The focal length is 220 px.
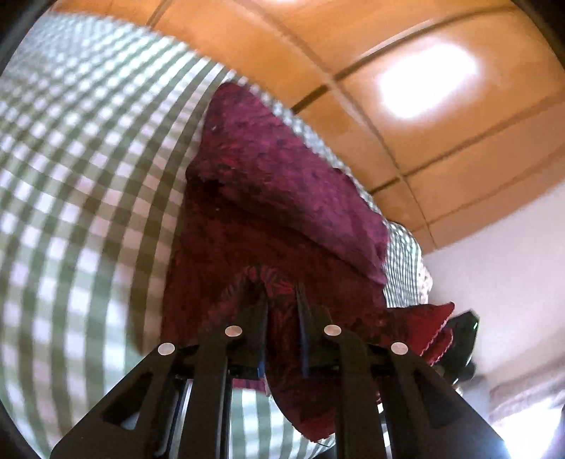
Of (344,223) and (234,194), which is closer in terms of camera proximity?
(234,194)

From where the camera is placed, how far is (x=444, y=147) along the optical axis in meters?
0.491

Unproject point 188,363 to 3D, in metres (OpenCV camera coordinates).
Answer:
(-0.034, 0.046, 0.064)

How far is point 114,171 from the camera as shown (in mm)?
129

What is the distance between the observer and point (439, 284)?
3.460ft

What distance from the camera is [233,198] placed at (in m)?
0.198

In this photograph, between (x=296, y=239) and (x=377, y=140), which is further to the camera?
(x=377, y=140)

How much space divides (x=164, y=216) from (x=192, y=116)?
0.140 meters

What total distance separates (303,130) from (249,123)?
245mm

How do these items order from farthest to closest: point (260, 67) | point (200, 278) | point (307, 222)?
point (260, 67) > point (307, 222) > point (200, 278)

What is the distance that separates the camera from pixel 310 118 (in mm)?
460

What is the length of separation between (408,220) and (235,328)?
935mm

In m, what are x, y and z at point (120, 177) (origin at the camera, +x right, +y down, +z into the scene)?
(-0.128, -0.046, 0.132)

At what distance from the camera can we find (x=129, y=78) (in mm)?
156

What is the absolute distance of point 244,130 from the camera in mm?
212

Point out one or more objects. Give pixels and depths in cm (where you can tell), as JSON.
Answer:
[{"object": "orange tiled floor", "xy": [441, 123], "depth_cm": 42.4}, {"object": "dark red cloth", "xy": [268, 197], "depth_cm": 21.4}, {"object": "pale wall", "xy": [511, 265]}]

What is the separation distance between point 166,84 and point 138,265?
229 mm

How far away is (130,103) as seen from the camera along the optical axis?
153mm
